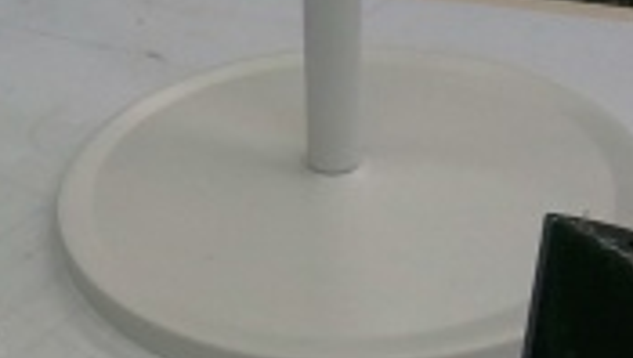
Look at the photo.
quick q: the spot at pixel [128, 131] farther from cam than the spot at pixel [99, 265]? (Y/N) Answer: Y
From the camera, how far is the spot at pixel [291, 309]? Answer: 0.231 m
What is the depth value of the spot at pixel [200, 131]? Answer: 0.323 m
